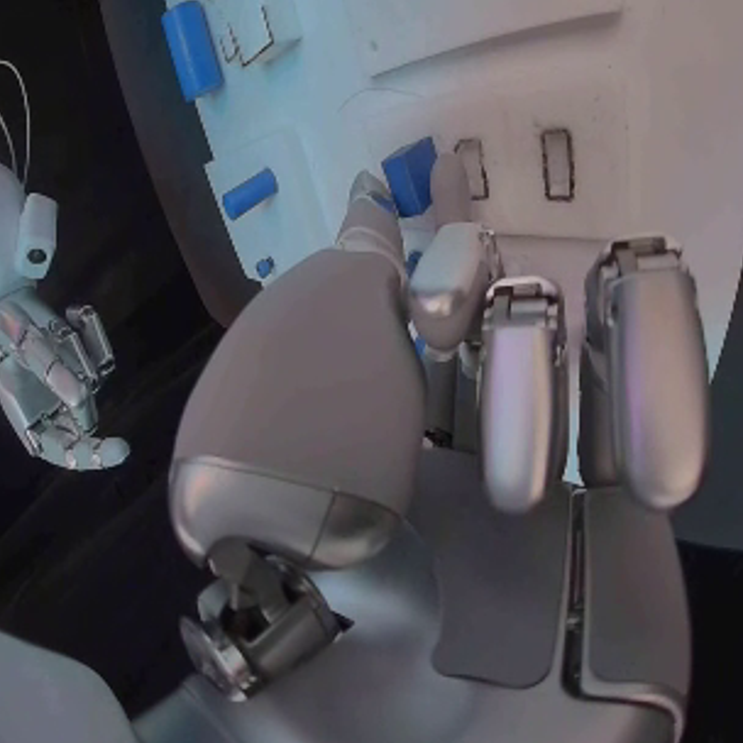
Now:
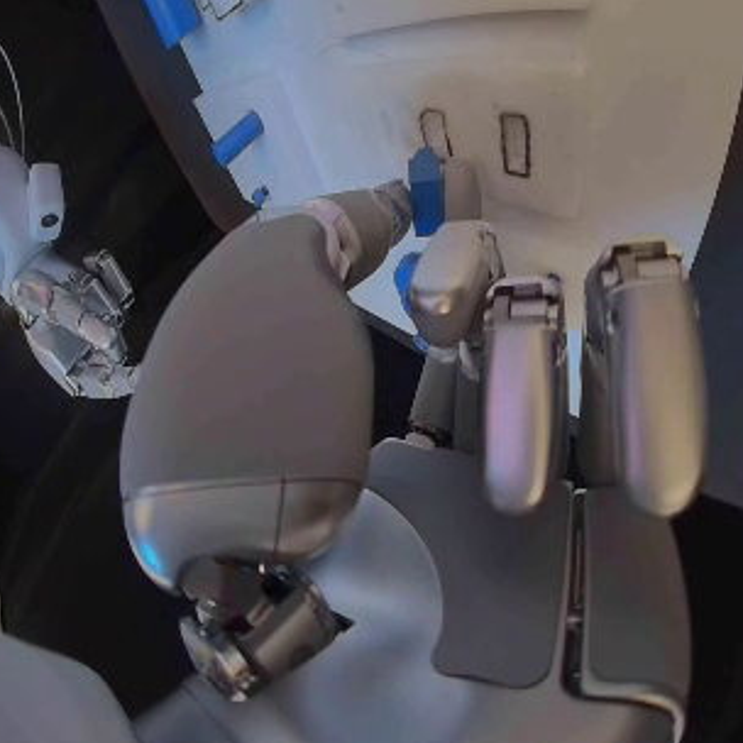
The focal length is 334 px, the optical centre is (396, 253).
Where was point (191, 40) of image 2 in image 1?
[208, 101]
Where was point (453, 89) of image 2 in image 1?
[491, 114]
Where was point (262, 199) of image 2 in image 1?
[268, 270]
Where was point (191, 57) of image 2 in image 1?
[206, 120]
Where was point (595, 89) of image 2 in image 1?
[632, 95]
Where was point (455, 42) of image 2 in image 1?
[493, 67]
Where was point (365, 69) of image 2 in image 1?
[396, 109]
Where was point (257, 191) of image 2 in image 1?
[262, 263]
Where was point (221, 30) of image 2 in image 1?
[242, 86]
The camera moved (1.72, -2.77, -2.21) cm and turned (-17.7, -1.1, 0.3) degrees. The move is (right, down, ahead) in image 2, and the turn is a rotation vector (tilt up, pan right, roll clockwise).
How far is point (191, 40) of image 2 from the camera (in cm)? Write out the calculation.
In image 1: (208, 101)
Lens distortion: too large to triangulate
Estimated depth ~ 22.5 cm
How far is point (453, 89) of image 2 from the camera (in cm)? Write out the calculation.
In image 1: (491, 114)
Lens distortion: too large to triangulate
Estimated depth ~ 12.9 cm
